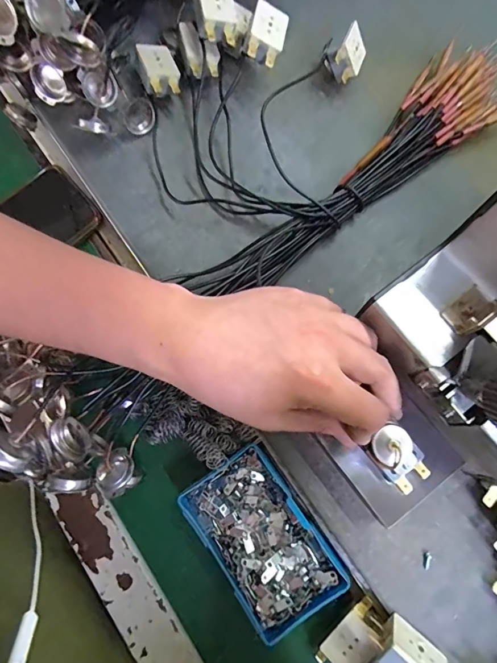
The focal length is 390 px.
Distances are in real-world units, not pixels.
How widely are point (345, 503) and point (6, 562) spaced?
0.807 feet

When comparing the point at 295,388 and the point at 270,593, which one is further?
the point at 270,593

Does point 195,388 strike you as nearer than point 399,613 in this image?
Yes

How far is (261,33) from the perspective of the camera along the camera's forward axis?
0.993 ft

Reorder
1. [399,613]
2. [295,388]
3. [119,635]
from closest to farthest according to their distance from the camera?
[295,388], [399,613], [119,635]

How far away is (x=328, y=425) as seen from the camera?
238 mm

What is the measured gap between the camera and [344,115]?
13.93 inches

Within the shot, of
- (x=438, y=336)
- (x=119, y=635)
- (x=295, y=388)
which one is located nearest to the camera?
(x=295, y=388)

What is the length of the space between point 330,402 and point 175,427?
147 millimetres

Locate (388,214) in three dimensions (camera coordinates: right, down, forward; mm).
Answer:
(115, -97, 326)

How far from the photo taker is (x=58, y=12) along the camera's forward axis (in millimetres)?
275

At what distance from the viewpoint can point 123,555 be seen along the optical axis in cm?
30.0

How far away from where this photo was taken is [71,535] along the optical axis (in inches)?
11.96

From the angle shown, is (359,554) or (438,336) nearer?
(438,336)

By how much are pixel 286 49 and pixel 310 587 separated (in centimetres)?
44.0

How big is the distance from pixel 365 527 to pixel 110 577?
0.193m

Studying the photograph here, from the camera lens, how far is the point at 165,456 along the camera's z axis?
12.60 inches

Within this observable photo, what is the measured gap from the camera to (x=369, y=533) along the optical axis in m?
0.269

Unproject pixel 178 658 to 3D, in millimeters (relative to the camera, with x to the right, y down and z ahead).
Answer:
(-50, 235, 284)

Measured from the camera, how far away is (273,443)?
0.289m

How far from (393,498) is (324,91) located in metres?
0.337

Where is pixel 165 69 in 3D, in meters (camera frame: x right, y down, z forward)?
(-0.069, -0.219, 0.329)

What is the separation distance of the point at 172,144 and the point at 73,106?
9.6cm
